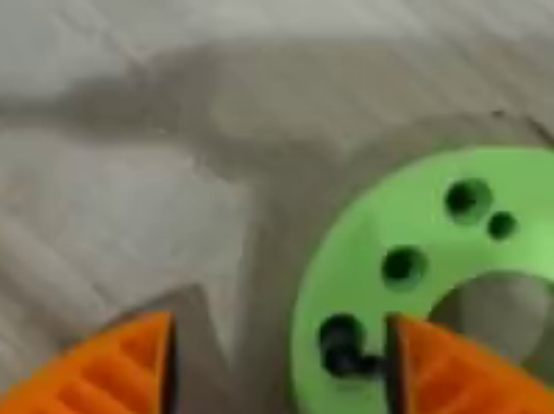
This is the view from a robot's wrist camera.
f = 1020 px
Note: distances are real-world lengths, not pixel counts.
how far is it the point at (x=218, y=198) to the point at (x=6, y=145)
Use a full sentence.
The point at (x=6, y=145) lies at a distance from the point at (x=218, y=198) of about 1.9 in.
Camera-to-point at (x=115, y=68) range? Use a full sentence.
The distance between the lens and the point at (x=115, y=68) is 9.0 in.
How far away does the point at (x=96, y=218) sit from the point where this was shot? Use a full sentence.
The range from the camera to the point at (x=96, y=218) is 9.0 in.
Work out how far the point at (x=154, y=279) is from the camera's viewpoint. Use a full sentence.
The distance between the lens and the point at (x=154, y=279) is 9.1 in.
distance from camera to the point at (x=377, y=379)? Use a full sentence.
Looking through the camera, the point at (x=377, y=379) is about 8.3 in away.
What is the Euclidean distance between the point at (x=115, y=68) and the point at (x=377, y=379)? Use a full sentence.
The point at (x=377, y=379) lies at a distance from the point at (x=115, y=68) of about 3.5 in.
